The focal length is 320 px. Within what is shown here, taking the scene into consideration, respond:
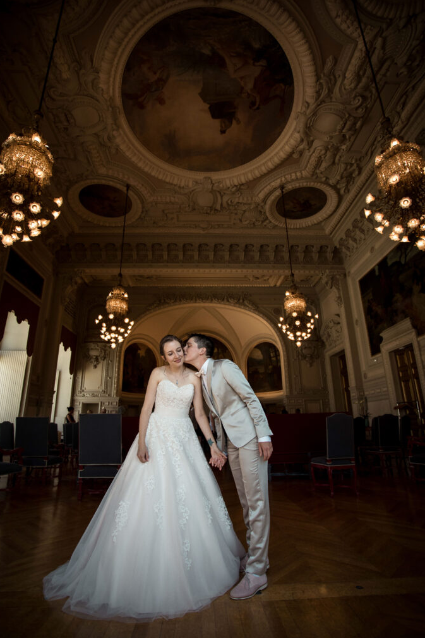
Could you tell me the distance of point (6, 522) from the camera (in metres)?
3.13

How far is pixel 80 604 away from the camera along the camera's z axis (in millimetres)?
1598

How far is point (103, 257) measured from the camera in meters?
10.2

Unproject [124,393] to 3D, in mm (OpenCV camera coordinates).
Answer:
(-3681, 3124, 13338)

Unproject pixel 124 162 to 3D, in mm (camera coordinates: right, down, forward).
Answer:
(-2149, -3792, 7715)

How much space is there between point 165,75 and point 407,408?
839 cm

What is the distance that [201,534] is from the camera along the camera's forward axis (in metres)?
1.80

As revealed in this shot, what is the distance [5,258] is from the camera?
6.76 m

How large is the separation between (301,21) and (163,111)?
2.97m

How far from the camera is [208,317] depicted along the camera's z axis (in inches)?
599

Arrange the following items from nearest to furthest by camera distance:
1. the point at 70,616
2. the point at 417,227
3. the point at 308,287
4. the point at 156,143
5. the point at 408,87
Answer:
the point at 70,616, the point at 417,227, the point at 408,87, the point at 156,143, the point at 308,287

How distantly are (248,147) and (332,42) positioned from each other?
2.48 metres

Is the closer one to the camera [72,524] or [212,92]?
[72,524]

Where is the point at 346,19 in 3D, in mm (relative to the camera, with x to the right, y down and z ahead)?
(2108, -4704, 4998)

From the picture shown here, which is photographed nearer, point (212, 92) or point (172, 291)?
point (212, 92)

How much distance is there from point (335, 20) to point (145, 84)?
11.4ft

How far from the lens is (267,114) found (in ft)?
22.3

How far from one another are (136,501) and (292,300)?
684cm

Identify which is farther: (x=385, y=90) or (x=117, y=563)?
(x=385, y=90)

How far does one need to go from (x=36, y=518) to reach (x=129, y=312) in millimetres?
9856

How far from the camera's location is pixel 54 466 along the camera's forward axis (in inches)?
248

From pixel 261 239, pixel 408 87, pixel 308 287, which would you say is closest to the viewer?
pixel 408 87

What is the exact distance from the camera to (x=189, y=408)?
87.6 inches
